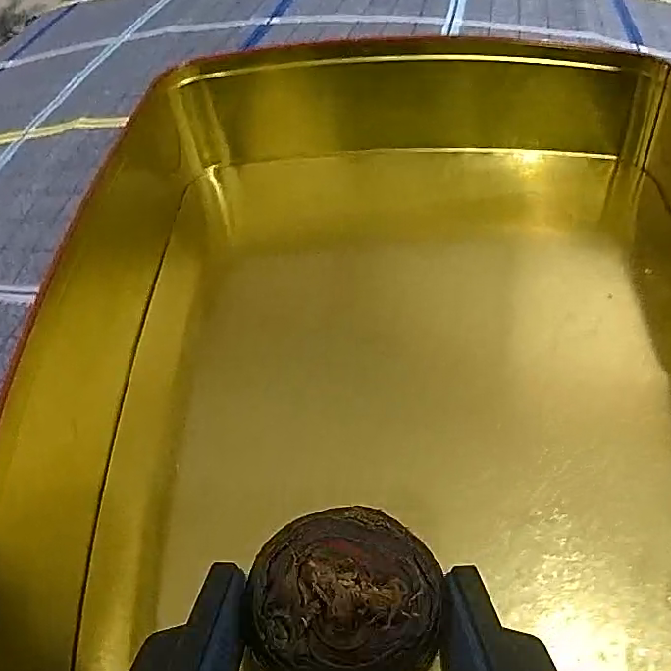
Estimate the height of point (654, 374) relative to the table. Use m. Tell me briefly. Its height is 0.000 m.
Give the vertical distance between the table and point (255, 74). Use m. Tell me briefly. Its height is 0.042 m.
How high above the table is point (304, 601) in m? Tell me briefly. It's 0.030 m up.
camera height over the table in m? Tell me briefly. It's 0.134 m up.
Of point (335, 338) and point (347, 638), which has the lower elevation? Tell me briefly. It's point (335, 338).
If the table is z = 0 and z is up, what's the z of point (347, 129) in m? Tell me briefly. It's 0.015 m up.
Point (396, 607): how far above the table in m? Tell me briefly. It's 0.027 m up.
